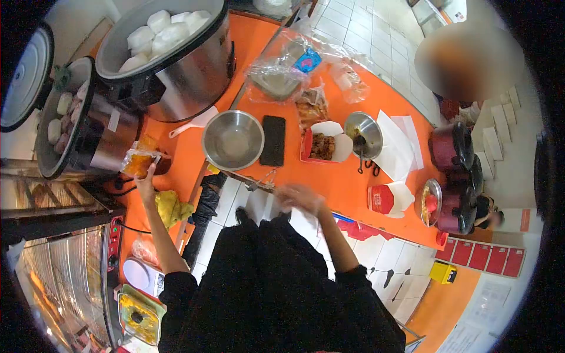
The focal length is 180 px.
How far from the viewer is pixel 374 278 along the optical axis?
1489 millimetres

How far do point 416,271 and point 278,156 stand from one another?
2.604 m

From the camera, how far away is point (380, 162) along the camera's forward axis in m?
0.635

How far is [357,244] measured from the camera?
4.683 ft

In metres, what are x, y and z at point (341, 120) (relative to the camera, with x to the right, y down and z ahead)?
(0.247, -0.199, 0.595)

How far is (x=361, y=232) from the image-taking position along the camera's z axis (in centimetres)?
110.3

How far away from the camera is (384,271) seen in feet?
4.923

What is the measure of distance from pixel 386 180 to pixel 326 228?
415 millimetres

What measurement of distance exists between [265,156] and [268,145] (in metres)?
0.039

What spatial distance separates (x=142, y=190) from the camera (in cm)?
40.2

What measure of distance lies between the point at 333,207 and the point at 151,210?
560 millimetres

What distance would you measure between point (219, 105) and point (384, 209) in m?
0.655

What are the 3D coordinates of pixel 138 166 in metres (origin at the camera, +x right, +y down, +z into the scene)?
(-0.378, -0.025, 0.409)

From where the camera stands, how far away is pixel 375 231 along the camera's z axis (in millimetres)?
1090

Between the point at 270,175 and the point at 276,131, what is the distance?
144 mm

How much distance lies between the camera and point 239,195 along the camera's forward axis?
4.479ft

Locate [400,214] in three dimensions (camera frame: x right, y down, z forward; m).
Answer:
(0.432, 0.132, 0.488)

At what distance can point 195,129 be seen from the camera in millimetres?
524
